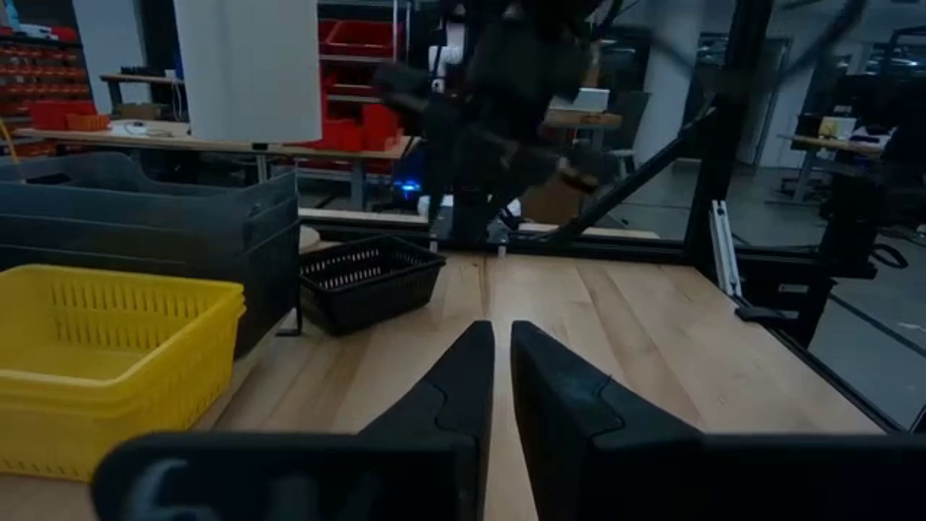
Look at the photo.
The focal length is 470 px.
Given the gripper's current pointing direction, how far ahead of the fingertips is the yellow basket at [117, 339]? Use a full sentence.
Along where the gripper points, the separation between its tips and the yellow basket is 20.5 centimeters.
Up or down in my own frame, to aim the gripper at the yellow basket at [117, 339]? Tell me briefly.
Move the gripper down.
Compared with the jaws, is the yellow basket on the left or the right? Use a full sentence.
To bring the tool in line with the yellow basket, nudge it left.
